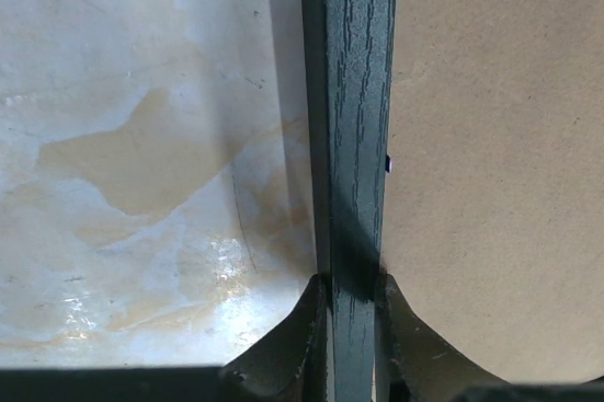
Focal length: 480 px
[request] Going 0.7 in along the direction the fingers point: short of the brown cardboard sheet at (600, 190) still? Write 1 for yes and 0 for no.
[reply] 1
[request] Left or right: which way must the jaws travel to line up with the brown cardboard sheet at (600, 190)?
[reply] right
